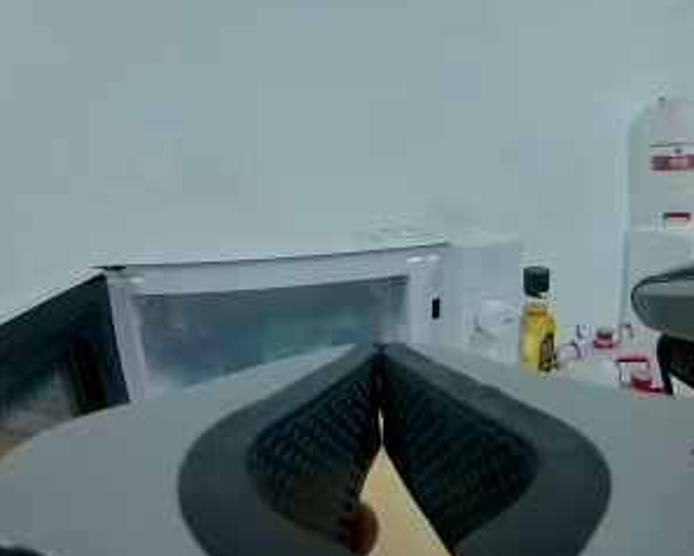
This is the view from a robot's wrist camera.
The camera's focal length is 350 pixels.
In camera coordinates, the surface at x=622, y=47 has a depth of 38.1 in.
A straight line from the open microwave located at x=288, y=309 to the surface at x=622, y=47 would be 61.6 in long.
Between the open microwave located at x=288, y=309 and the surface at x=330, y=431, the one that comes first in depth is the surface at x=330, y=431.
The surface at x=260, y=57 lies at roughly 31.8 in from the camera.
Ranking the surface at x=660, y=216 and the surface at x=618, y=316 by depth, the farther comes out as the surface at x=618, y=316.
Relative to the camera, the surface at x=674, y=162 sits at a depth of 36.6 in.
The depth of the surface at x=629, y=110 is 41.0 in.
